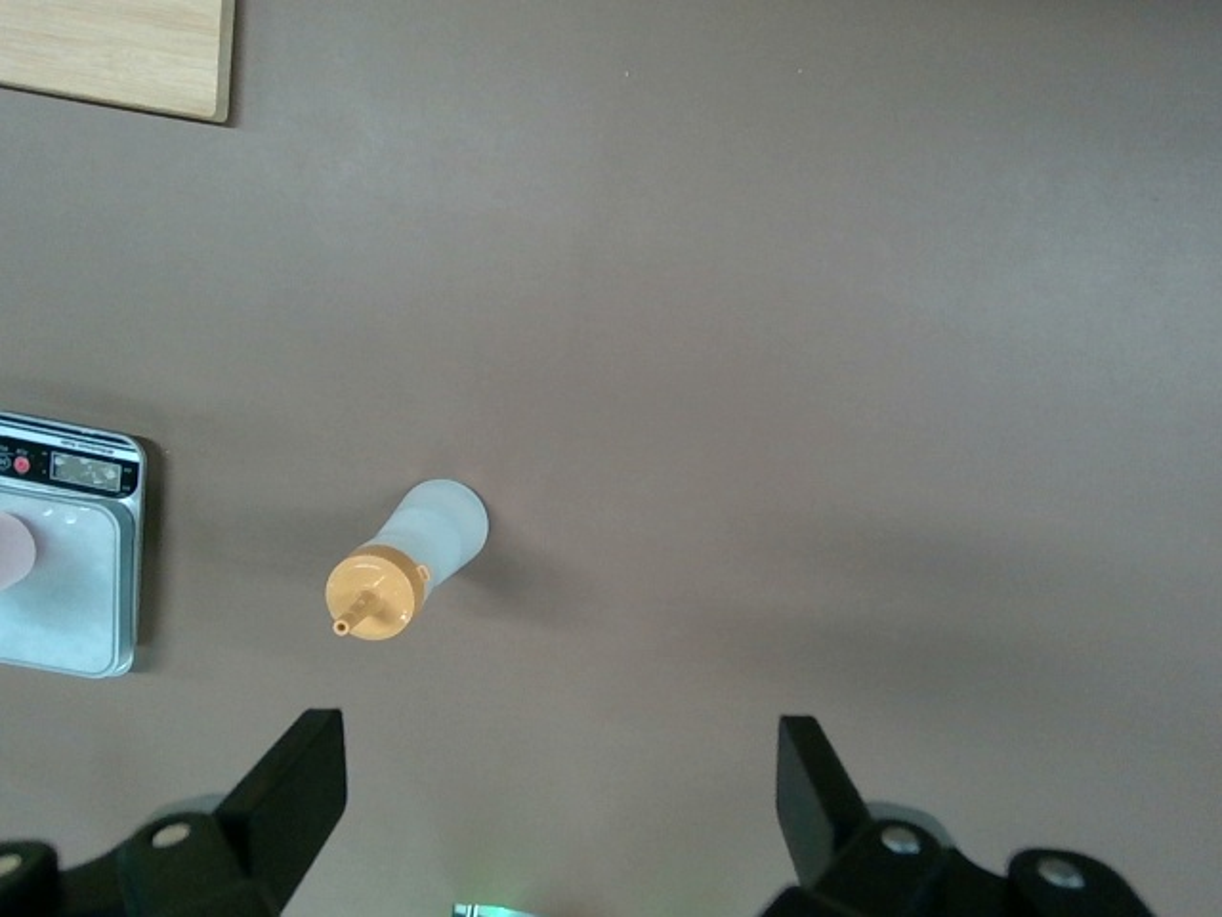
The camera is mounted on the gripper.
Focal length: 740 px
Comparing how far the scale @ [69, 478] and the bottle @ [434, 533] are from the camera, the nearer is the bottle.
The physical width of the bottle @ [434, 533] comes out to 1.9 in.
